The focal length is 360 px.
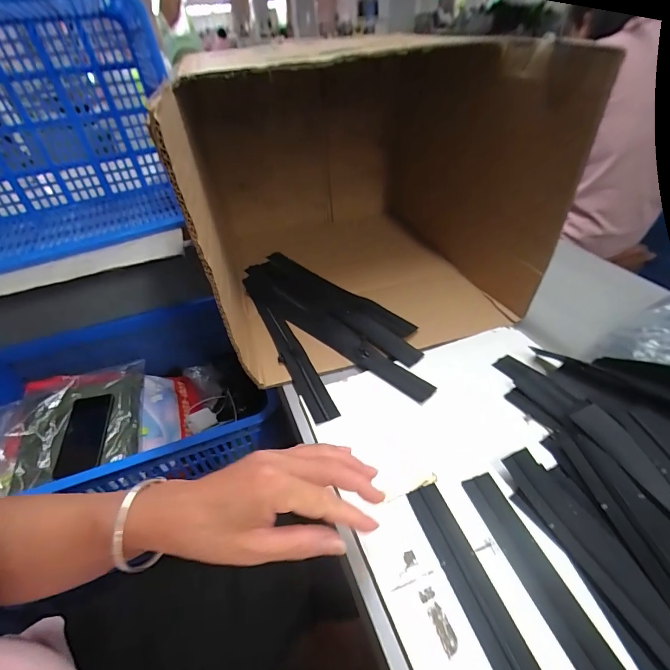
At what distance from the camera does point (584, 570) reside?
28.3 cm

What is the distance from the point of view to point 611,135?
0.873 metres

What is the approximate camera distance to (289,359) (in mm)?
478

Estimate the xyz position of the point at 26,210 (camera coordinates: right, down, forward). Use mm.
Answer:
(-771, -312, 897)

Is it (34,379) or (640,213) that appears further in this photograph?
(640,213)

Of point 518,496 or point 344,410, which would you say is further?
point 344,410

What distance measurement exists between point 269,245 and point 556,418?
0.649m

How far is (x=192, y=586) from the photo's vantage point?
415mm

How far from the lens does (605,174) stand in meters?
0.933

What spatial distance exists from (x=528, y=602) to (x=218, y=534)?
0.240 meters

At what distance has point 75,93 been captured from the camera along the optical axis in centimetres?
84.2

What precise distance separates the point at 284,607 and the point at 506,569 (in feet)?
0.893

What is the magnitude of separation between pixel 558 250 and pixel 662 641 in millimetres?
540

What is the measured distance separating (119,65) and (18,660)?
3.529 feet

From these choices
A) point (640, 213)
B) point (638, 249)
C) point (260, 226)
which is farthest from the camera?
point (638, 249)

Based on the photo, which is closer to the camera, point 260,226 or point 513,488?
point 513,488

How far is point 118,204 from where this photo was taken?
0.917 meters

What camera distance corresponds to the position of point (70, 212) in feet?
2.967

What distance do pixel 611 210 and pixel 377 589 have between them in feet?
3.679

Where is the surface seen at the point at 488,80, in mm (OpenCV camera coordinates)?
(208, -345, 486)

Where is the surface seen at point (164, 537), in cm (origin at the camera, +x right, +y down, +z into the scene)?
(-11.6, 13.8, 24.4)

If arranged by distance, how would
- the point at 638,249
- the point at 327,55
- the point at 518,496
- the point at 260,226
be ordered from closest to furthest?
the point at 518,496
the point at 327,55
the point at 260,226
the point at 638,249

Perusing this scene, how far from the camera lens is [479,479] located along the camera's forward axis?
34.4 centimetres
